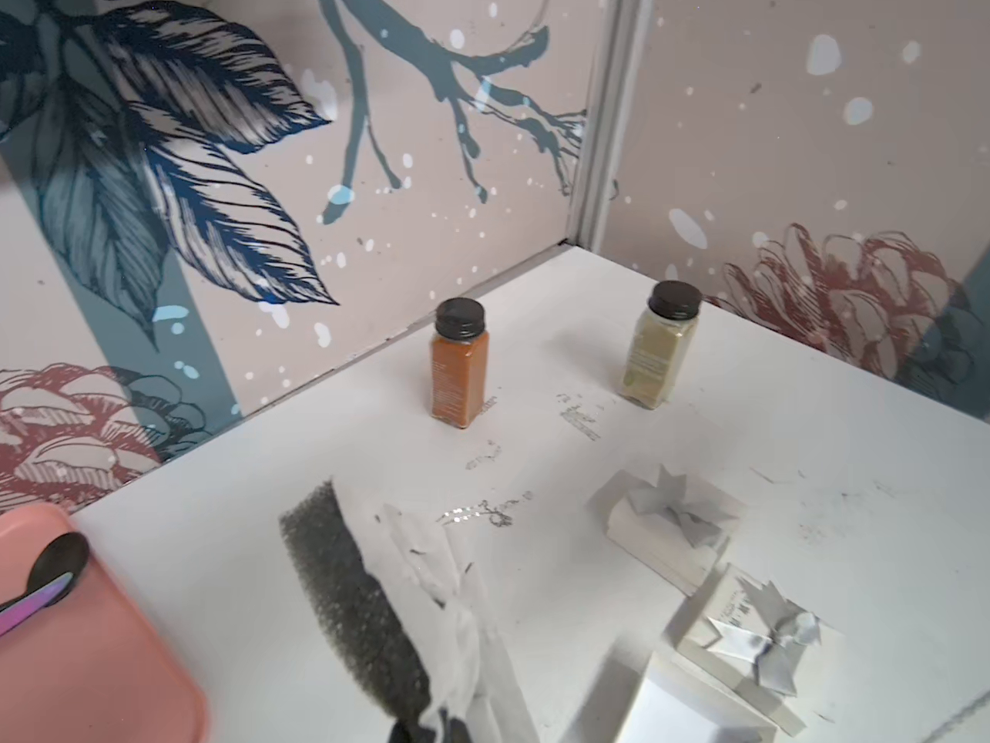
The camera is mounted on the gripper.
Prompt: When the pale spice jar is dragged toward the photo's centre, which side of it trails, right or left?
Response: right

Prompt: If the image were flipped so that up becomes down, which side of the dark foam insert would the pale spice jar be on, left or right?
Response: right

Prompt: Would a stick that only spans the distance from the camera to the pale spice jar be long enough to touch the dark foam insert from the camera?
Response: yes

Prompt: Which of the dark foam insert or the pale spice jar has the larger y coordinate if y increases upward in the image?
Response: the pale spice jar

